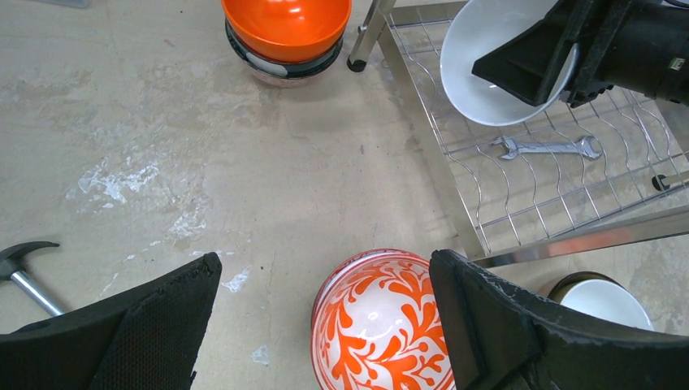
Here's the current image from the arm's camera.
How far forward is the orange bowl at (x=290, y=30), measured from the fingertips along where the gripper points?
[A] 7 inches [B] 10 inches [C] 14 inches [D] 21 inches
B
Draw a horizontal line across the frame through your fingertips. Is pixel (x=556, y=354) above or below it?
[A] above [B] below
B
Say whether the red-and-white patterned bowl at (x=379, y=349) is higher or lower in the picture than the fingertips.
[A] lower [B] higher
A
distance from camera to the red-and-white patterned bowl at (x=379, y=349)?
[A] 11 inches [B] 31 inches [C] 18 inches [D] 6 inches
A
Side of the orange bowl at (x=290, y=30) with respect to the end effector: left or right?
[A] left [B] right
A
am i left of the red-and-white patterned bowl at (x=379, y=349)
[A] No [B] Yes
B
